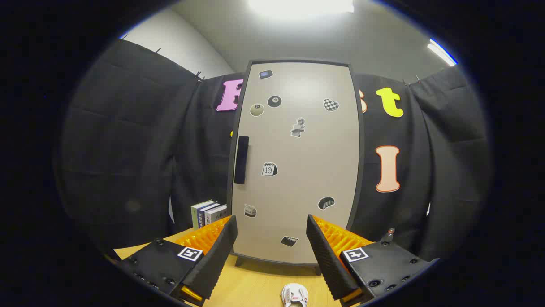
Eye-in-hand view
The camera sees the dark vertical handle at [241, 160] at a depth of 40.1 centimetres.
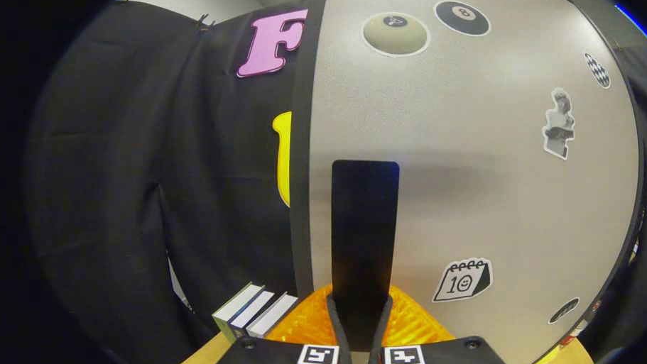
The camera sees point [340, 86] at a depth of 13.7 centimetres.
